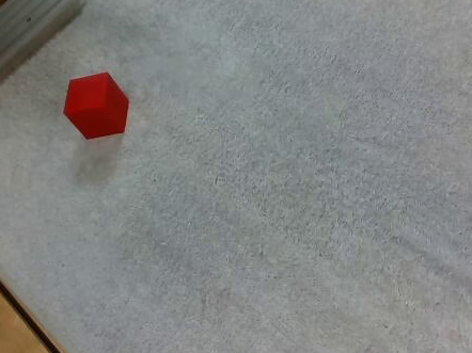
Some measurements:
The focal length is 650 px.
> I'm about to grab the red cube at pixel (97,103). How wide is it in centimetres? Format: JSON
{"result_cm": 5.9}
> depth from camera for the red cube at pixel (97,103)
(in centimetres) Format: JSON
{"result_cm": 56.5}
